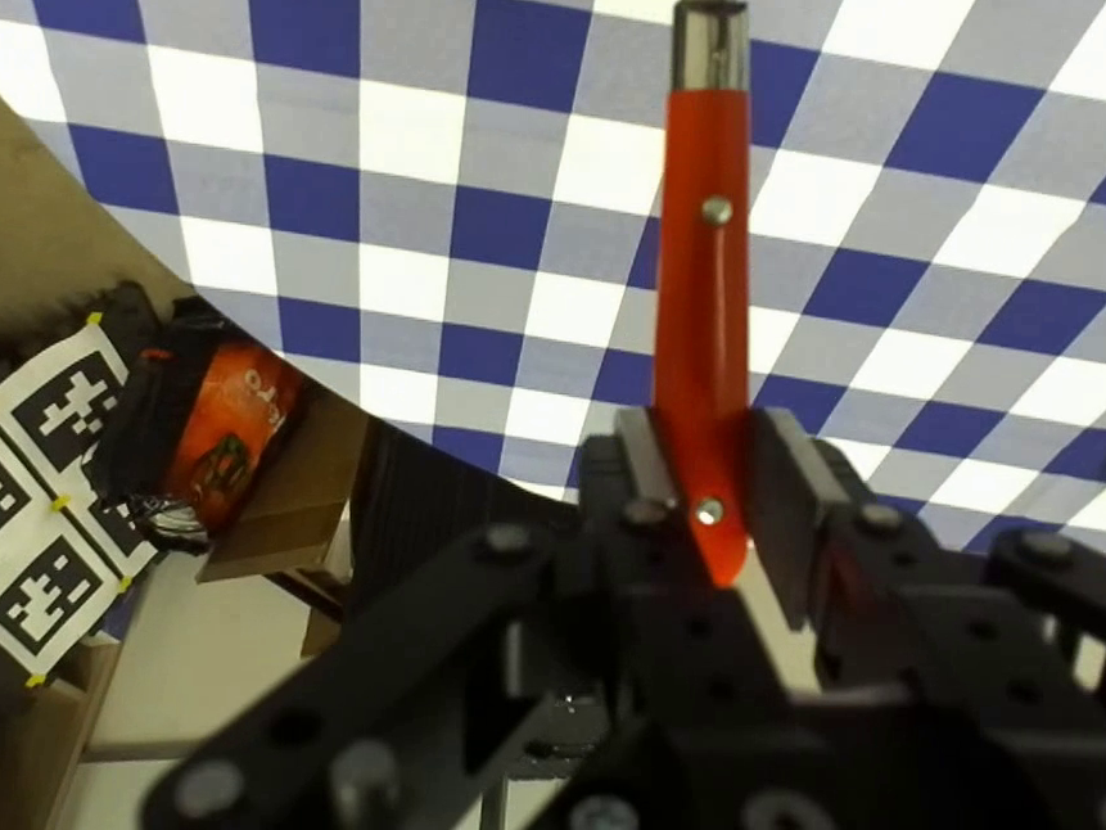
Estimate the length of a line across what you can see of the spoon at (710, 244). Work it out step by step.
Actual size ≈ 1.5 cm
Edge pixels: (661, 244), (750, 245)
Size in pixels = √((750 − 661)² + (245 − 244)²) = 89 px
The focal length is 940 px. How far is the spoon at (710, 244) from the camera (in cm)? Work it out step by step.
Depth = focal length × actual size / size in pixels = 940 × 1.5 / 89 = 15.8 cm
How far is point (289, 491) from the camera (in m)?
1.563
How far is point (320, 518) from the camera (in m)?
1.480
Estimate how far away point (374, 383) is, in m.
0.510
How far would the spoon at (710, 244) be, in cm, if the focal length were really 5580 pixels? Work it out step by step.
Depth = focal length × actual size / size in pixels = 5580 × 1.5 / 89 = 94.0 cm
